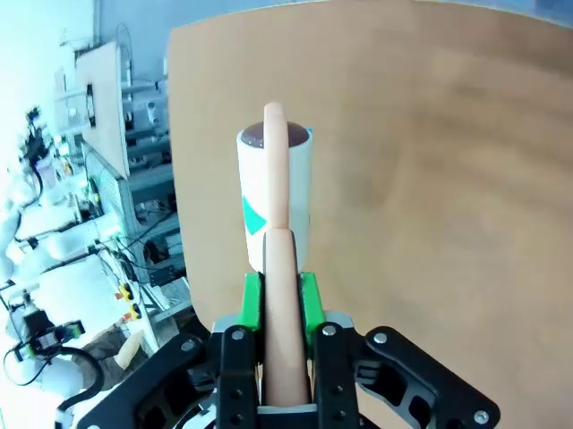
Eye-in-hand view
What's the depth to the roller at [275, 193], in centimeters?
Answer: 15.8 centimeters
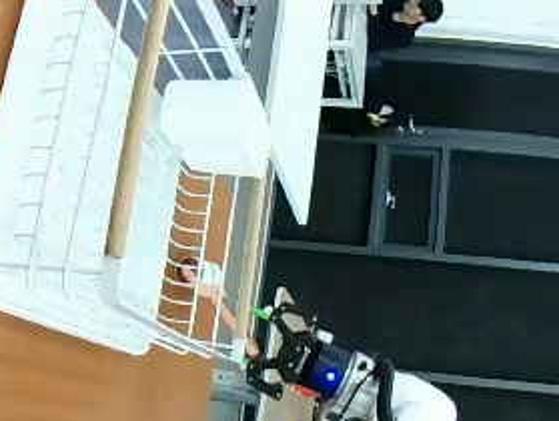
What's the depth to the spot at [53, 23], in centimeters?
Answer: 63.9 centimeters
